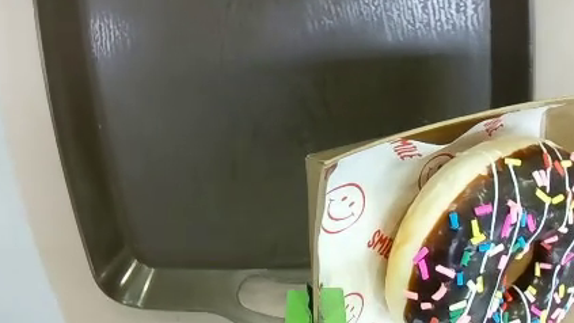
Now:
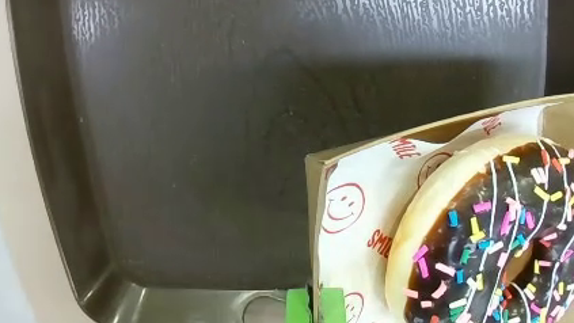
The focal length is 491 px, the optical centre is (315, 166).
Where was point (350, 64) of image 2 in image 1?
[320, 74]
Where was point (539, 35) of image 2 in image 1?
[483, 44]
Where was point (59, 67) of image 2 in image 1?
[81, 80]
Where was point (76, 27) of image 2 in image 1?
[95, 46]
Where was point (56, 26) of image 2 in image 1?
[78, 46]
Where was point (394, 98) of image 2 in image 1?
[357, 102]
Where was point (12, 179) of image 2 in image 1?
[41, 175]
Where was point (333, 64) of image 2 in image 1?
[305, 74]
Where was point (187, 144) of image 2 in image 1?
[188, 143]
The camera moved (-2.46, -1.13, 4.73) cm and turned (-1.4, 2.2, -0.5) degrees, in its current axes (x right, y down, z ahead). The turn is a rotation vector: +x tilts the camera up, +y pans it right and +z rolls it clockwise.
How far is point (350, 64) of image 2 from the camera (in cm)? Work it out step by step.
Match in image 1: (320, 74)
Lens distortion: small
Without the rotation = (320, 74) rotated by (1.4, -2.2, 0.5) degrees = (302, 61)
Disparity in x = 302 - 350 = -48 px
Pixels from centre = 302 - 315 = -13 px
Depth = (focal length * move right - pixels from centre * move ahead) / disparity = (491 * (-2.46) - (-13) * 4.73) / (-48) = (-1207.86 - (-61.49)) / (-48) = -1146.37 / (-48) = 23.9 cm
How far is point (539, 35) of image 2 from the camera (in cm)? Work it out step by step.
Match in image 1: (483, 44)
Lens distortion: too large to triangulate
Depth by eye: about 22.2 cm
